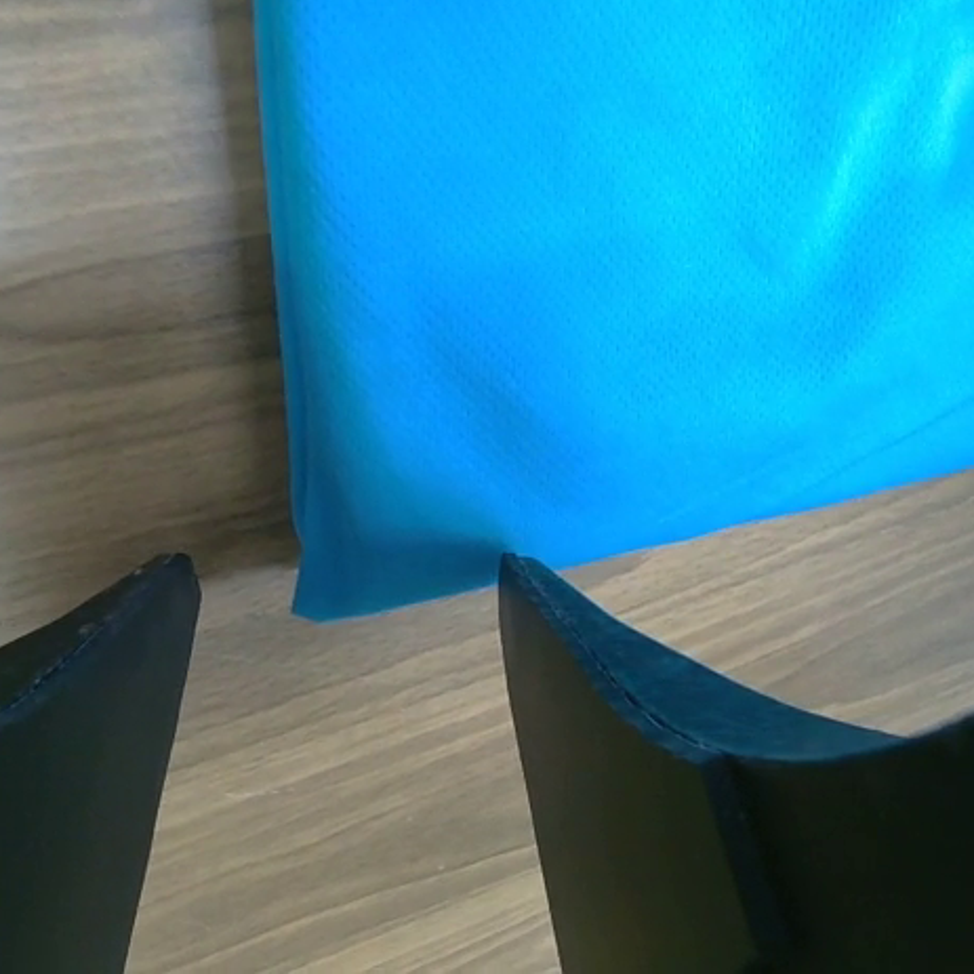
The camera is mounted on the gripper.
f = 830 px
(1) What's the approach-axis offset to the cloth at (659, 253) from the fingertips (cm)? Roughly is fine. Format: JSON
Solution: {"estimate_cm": 3}
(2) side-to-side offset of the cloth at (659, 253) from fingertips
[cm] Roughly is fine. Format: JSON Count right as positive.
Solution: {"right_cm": 5}
